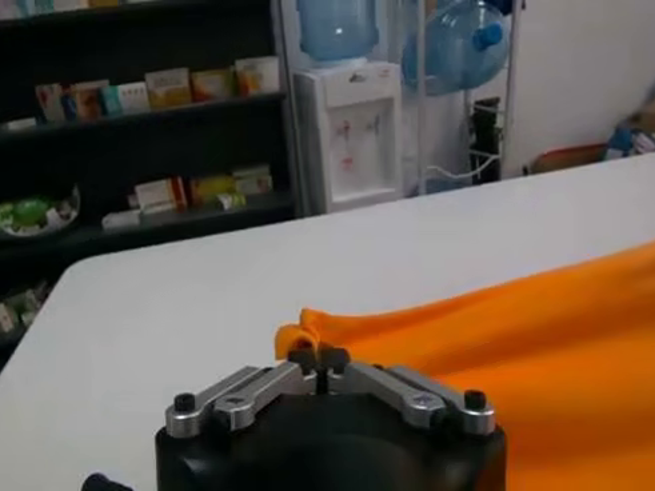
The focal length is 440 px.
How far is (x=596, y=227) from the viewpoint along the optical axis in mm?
470

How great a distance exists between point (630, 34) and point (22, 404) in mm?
2481

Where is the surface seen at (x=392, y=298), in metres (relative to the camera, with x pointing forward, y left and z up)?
(0.388, -0.056, -0.046)

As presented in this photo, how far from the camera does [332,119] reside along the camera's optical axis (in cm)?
141.6

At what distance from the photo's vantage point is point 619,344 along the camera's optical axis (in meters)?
0.291

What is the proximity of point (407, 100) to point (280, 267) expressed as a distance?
60.94 inches

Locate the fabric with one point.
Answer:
(530, 347)

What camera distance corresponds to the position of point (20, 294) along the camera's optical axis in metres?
1.567

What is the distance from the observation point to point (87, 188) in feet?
5.269

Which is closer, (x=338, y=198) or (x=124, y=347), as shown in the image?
(x=124, y=347)

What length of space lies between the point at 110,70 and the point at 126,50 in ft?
0.295

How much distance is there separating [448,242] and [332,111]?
103.0 cm

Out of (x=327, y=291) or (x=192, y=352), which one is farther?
(x=327, y=291)

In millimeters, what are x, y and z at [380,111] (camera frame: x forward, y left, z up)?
(1465, -172, 437)

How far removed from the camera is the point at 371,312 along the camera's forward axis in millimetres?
370

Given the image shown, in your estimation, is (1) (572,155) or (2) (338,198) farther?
(1) (572,155)

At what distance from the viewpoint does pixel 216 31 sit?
152.4cm

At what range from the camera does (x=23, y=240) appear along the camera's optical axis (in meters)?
1.428
